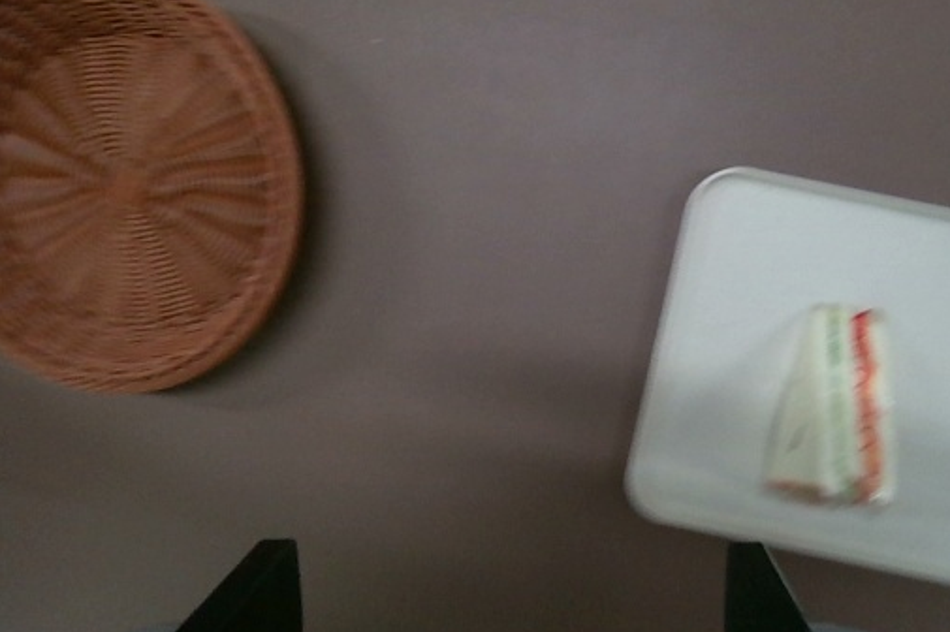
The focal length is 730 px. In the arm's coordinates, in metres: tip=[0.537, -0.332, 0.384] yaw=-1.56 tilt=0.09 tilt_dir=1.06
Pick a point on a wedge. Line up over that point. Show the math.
Wedge: at (830, 409)
Going straight down, the gripper lands at: (595, 327)
Error right in the image: about 0.161 m
Error up in the image: about -0.052 m
Image right, in the arm's axes = (cos(yaw), sin(yaw)) = (cos(-1.56), sin(-1.56)) = (0.011, -1.000)
Image up, in the arm's axes = (-sin(yaw), cos(yaw)) = (1.000, 0.011)
Move = error right * image right + error up * image up = 0.161 * (0.011, -1.000) + (-0.052) * (1.000, 0.011) = (-0.050, -0.162) m
New position = tip + move = (0.537, -0.332) + (-0.050, -0.162) = (0.487, -0.494) m
Length of the move = sqrt((-0.050)^2 + (-0.162)^2) = 0.170 m
Lined up already (within 0.02 m)? 0.170 >= 0.02, so no
